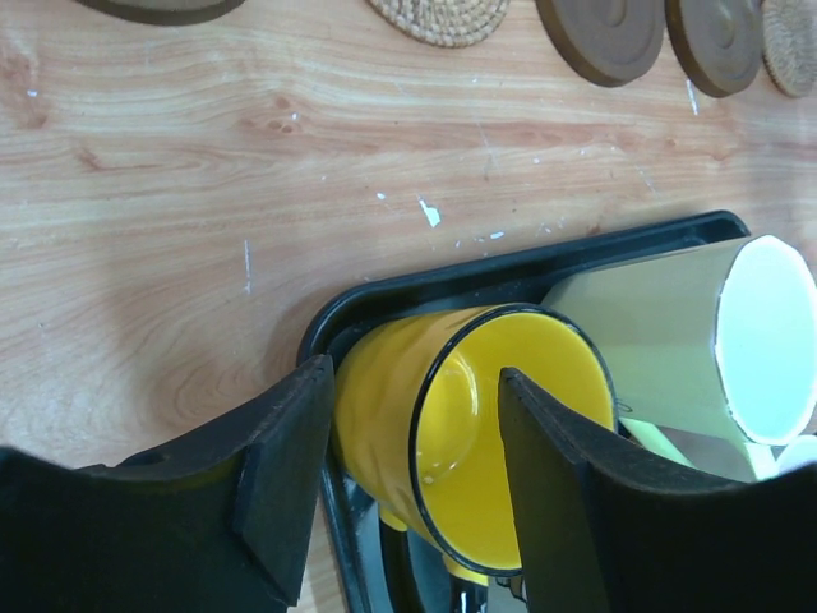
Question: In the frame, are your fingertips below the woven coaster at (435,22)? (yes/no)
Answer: Yes.

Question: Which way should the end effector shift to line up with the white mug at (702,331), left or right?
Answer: Right, that's it.

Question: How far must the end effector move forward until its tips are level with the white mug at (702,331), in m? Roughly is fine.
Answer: About 0.03m, forward only.

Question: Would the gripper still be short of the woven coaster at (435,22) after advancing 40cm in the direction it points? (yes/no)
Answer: no

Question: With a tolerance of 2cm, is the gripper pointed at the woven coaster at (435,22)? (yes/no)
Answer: no

